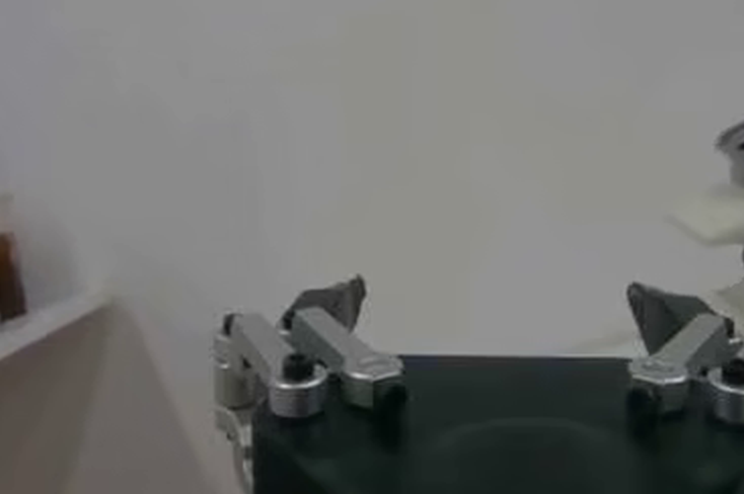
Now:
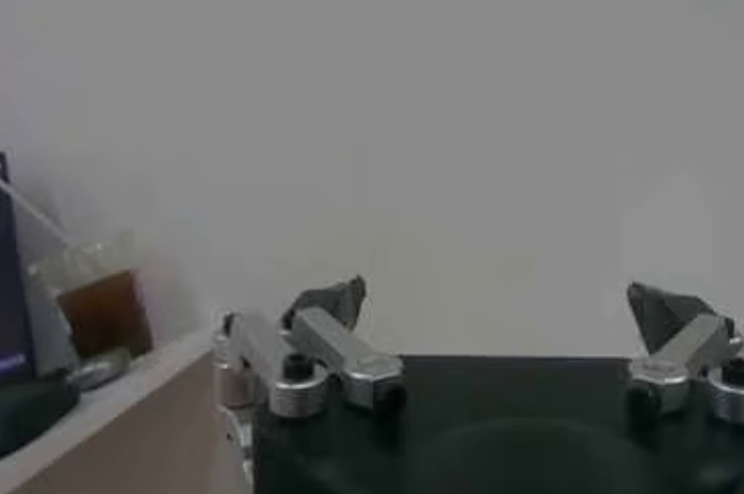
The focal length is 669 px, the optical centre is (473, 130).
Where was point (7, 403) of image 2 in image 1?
out of view
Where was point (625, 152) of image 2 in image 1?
[493, 144]
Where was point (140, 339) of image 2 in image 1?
[13, 299]
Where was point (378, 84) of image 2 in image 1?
[266, 65]
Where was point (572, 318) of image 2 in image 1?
[437, 295]
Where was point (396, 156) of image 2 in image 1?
[280, 135]
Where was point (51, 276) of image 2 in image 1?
out of view
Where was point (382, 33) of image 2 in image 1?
[273, 17]
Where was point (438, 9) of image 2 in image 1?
out of view
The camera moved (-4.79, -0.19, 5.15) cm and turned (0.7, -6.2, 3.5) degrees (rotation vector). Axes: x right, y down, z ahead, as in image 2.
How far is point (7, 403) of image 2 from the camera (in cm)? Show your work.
In image 1: out of view, so can't triangulate
Estimated depth: about 47.3 cm
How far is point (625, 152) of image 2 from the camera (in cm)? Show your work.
In image 1: (493, 144)
Lens distortion: small
With the camera's turn undone = (493, 144) rotated by (-0.7, 6.2, -3.5) degrees = (567, 149)
Shift in x = 567 - 625 = -58 px
Pixels from centre = 567 - 473 = 94 px
Depth = (focal length * move right - pixels from centre * move ahead) / shift = (669 * (-4.79) - 94 * 5.15) / (-58) = (-3204.51 - 484.1) / (-58) = -3688.61 / (-58) = 63.6 cm
